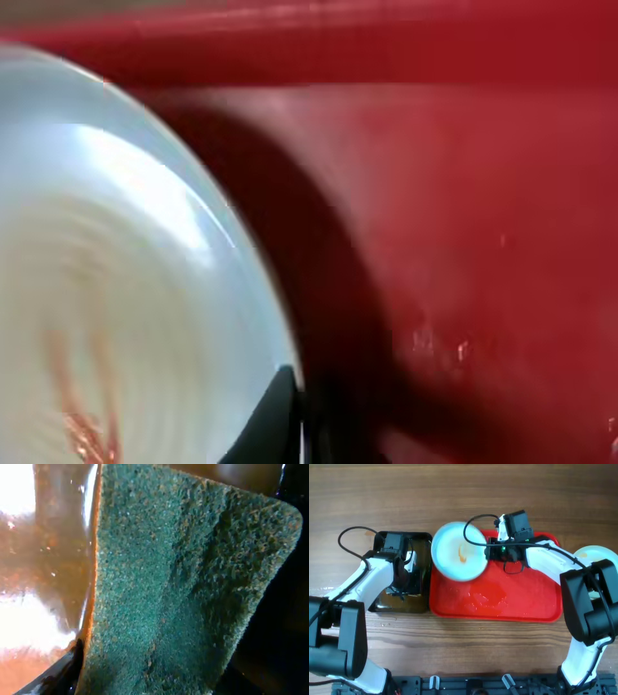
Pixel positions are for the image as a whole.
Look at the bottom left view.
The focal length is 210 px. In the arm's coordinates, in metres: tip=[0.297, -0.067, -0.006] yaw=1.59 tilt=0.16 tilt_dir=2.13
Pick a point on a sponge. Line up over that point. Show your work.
Sponge: pixel (181, 579)
Going straight down, the gripper lands at: (142, 653)
Error right in the picture ≈ 0.011 m
Error up in the picture ≈ 0.042 m
Picture right, in the arm's axes = (cos(yaw), sin(yaw)) = (cos(1.59), sin(1.59)) = (-0.019, 1.000)
Picture up, in the arm's axes = (-sin(yaw), cos(yaw)) = (-1.000, -0.019)
Move = error right * picture right + error up * picture up = 0.011 * (-0.019, 1.000) + 0.042 * (-1.000, -0.019) = (-0.042, 0.010) m
Goal = tip + move = (0.297, -0.067) + (-0.042, 0.010) = (0.255, -0.057) m
Length of the move = sqrt((-0.042)^2 + 0.010^2) = 0.043 m
Lined up to begin with (within 0.02 m)? 0.043 >= 0.02, so no
